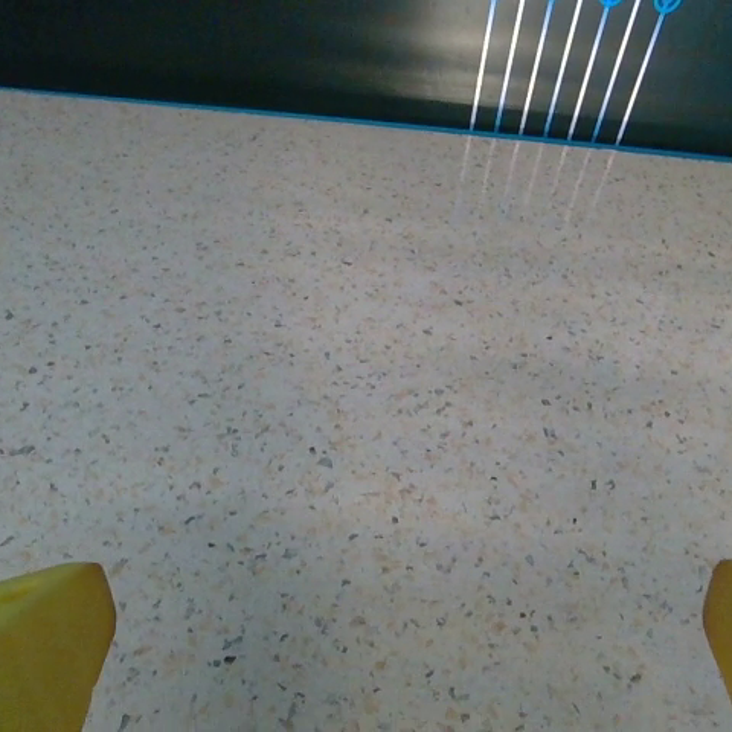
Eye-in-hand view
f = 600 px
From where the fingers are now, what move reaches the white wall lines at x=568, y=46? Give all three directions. Right: 11.2 cm / up: 9.3 cm / forward: 39.3 cm.
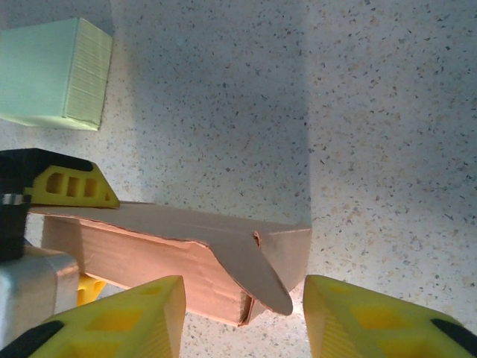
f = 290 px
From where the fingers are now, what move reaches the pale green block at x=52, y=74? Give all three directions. Left: 19.4 cm / up: 4.0 cm / forward: 24.4 cm.
